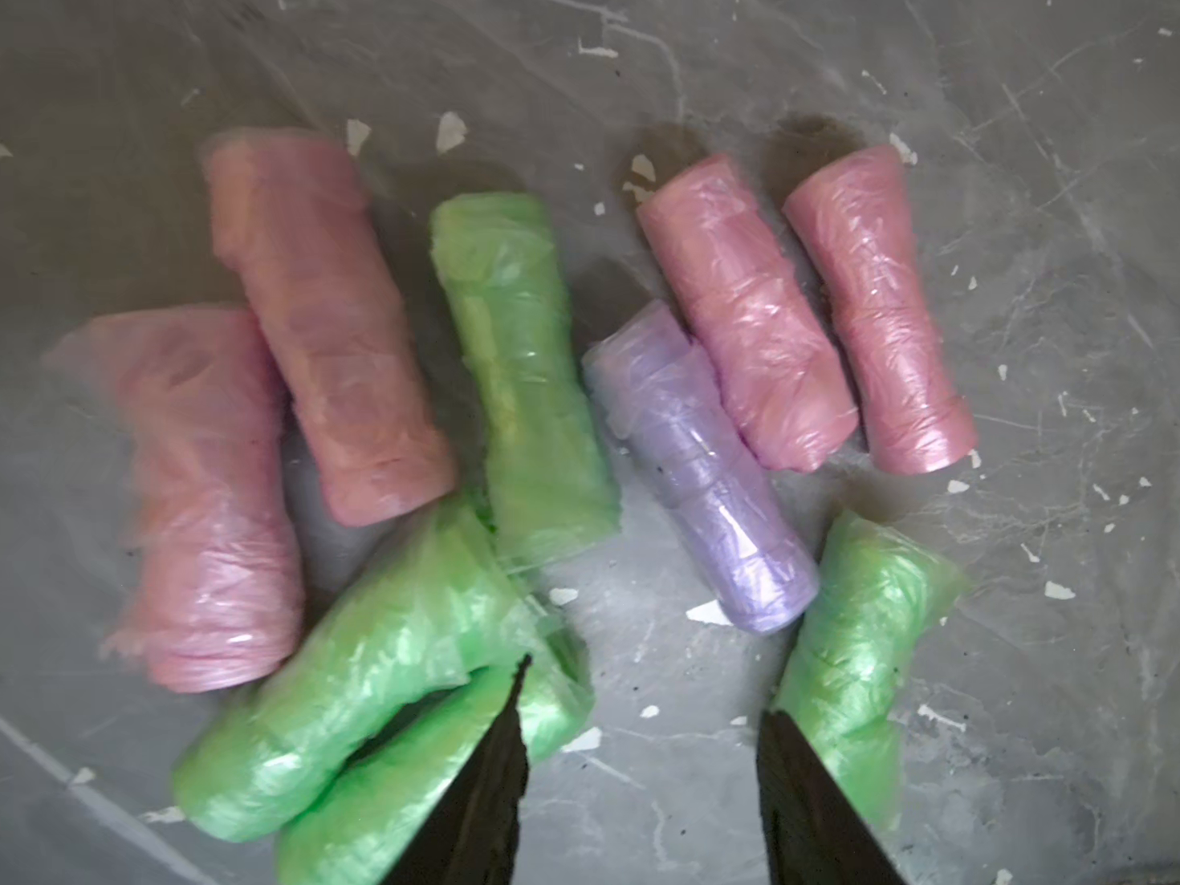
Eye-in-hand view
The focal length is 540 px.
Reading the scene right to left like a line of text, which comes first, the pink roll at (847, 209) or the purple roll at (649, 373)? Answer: the pink roll
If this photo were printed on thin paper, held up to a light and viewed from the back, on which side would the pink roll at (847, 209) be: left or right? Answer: left
